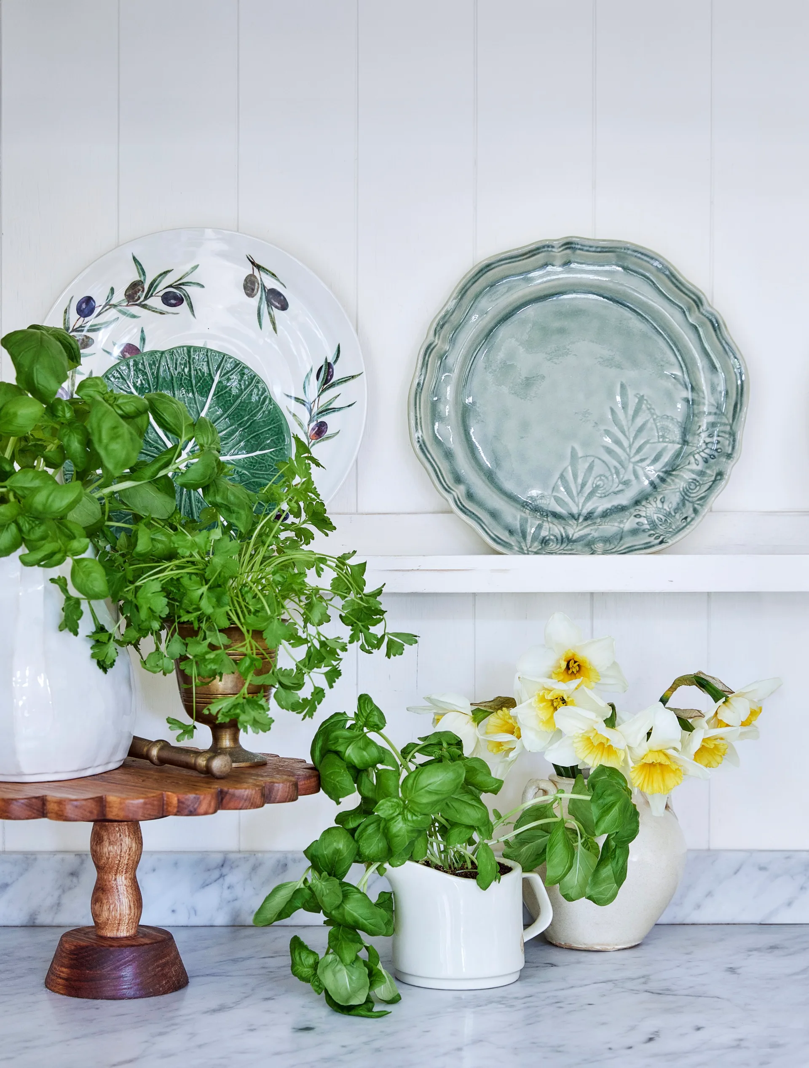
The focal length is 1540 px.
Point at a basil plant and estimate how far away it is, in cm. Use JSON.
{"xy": [435, 837], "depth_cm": 120.8}
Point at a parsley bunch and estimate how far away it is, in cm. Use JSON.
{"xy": [242, 594], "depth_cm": 114.6}
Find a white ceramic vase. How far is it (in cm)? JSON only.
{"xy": [632, 895], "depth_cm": 126.1}
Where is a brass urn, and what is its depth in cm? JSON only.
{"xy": [223, 690], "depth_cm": 116.6}
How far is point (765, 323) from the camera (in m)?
1.411
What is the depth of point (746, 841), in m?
1.395
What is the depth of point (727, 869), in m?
1.372
